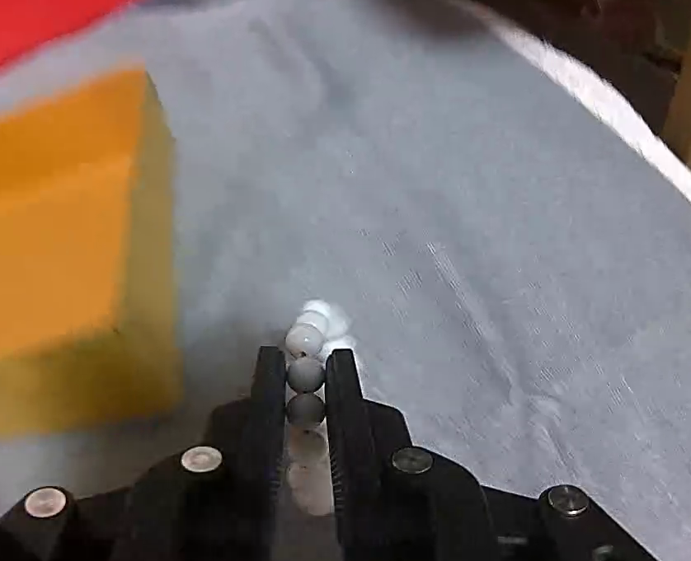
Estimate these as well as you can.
Depth of point x=554, y=530 from the viewer? Give it in mm.
Answer:
64 mm
quick check: point x=348, y=179 or point x=164, y=336 closer to cam?
Answer:
point x=164, y=336
Point x=162, y=289 or point x=97, y=391, farther from camera?
Answer:
point x=162, y=289
